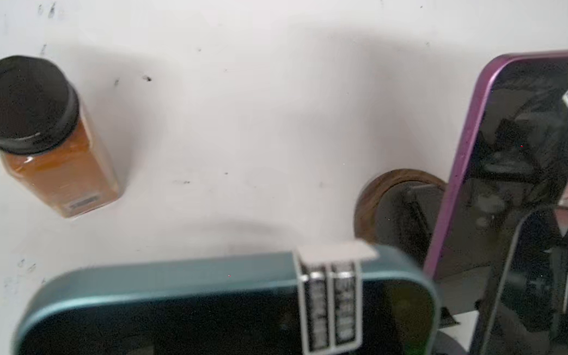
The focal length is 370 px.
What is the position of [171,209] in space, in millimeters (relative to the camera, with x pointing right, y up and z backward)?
(-81, -21, -252)

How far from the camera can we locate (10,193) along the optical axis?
8.98 inches

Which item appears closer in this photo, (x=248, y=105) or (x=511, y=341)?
(x=511, y=341)

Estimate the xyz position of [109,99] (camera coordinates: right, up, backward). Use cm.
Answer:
(-13.5, 5.6, -26.8)

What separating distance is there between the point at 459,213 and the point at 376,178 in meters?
0.095

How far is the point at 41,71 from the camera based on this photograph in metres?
0.154

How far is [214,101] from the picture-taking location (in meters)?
0.289

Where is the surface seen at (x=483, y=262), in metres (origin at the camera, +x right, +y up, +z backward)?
(0.112, -0.047, -0.230)

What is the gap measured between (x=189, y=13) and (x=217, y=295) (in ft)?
0.998

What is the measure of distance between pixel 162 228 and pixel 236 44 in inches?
6.26

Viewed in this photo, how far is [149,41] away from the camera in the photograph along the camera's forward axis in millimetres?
294

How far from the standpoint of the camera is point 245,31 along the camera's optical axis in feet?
1.044

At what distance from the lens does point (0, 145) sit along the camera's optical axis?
0.475 ft

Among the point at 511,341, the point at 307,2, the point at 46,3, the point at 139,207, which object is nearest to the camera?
the point at 511,341

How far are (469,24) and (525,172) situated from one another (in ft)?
0.731

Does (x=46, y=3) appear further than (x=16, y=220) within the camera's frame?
Yes

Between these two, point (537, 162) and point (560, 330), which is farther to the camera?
point (537, 162)

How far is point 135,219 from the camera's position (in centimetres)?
24.4

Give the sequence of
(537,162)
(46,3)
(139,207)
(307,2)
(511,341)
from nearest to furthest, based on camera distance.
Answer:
(511,341), (537,162), (139,207), (46,3), (307,2)

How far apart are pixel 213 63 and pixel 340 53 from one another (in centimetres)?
11.2

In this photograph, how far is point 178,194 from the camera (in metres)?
0.257

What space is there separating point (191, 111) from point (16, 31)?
15.4cm

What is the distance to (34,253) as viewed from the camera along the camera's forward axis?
0.220m
